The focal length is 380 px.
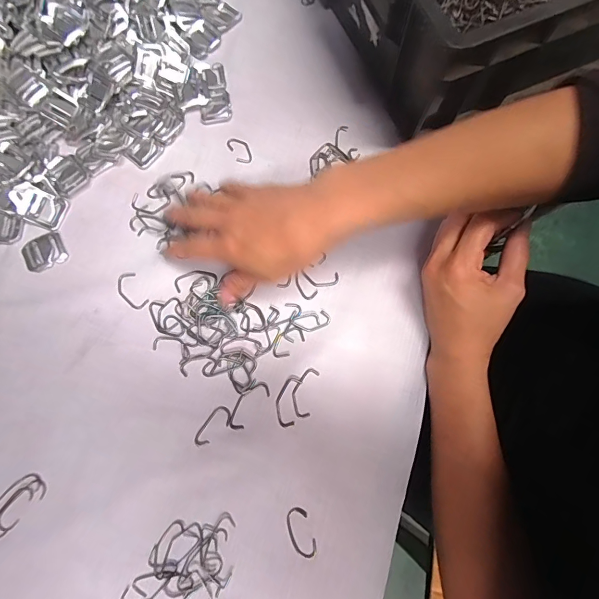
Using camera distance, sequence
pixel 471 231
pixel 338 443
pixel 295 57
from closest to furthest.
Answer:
pixel 471 231
pixel 338 443
pixel 295 57

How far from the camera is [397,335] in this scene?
325 mm

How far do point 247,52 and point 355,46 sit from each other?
11.3 centimetres

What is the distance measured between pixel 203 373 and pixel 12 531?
180mm

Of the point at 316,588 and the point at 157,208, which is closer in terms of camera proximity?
the point at 316,588

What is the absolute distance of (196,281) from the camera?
334 mm

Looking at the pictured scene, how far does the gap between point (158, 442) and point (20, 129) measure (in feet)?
1.022

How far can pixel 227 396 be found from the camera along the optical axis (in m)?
0.311

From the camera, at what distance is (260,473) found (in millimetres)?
296

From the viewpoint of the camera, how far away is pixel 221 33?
0.398 m

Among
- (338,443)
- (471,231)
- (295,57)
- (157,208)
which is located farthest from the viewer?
(295,57)

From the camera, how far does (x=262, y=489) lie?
0.294m

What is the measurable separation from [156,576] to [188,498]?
2.13 inches

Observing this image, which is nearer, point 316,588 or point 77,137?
point 316,588

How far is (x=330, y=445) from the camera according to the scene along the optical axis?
30.3 centimetres

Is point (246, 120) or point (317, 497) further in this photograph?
point (246, 120)

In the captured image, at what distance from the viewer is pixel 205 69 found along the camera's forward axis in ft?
1.269

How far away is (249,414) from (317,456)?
6.3 centimetres

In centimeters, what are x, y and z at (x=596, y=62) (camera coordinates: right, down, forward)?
(30.1, -24.0, 38.4)

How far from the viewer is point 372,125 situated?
0.373m

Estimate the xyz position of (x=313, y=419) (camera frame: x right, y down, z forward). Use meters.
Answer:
(0.011, 0.097, 0.306)

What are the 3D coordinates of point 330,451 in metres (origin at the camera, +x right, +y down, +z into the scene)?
(0.025, 0.121, 0.302)

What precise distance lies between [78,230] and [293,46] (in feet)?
0.955
